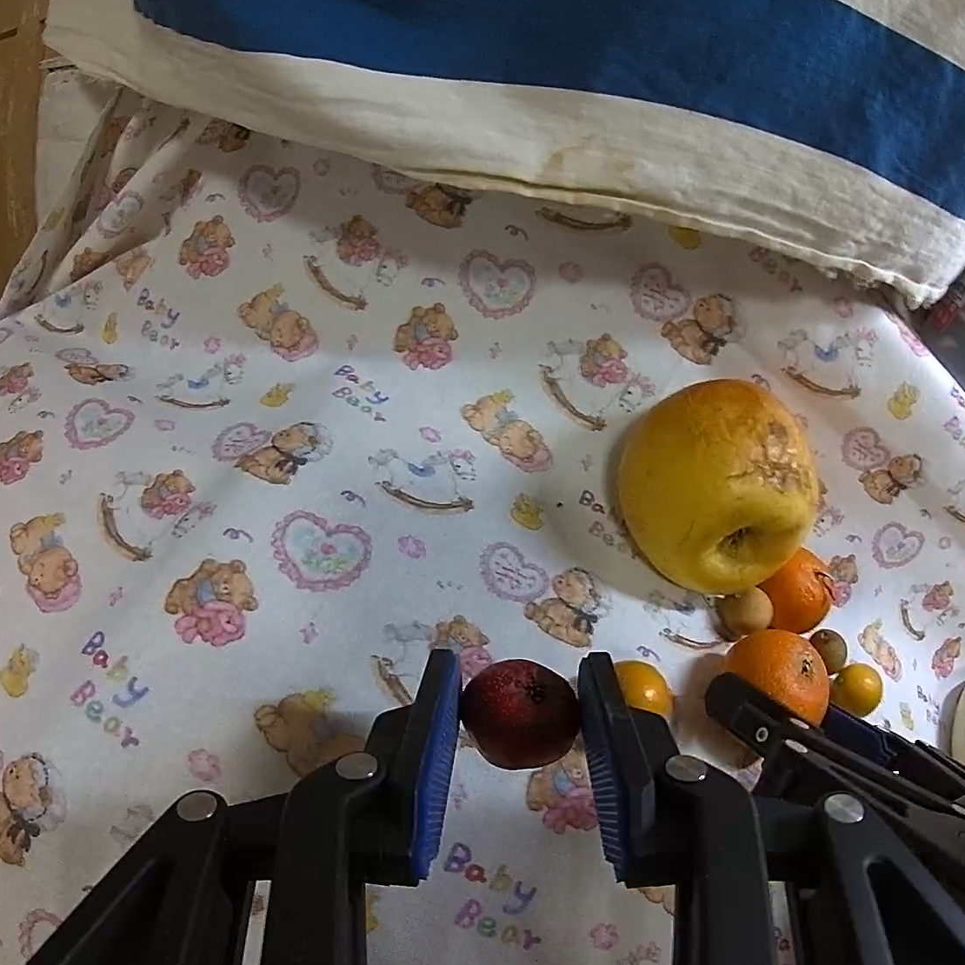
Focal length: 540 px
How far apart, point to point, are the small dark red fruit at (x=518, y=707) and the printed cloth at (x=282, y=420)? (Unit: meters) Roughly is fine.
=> 0.17 m.
